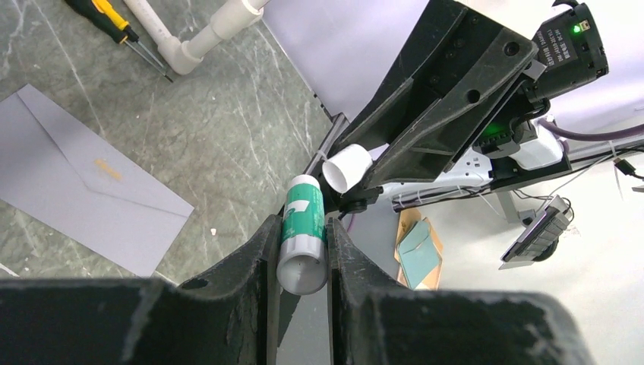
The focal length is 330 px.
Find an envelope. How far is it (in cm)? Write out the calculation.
Pixel: (72, 182)
Edges: (49, 224), (108, 144)
Apparent size = √((108 − 49)² + (224 − 144)²) = 99 px
True size ≈ 10.6 cm
Depth = focal length × true size / apparent size = 330 × 10.6 / 99 = 35.3 cm
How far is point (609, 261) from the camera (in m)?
1.102
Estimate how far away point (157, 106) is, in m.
0.452
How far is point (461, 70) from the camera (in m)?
0.207
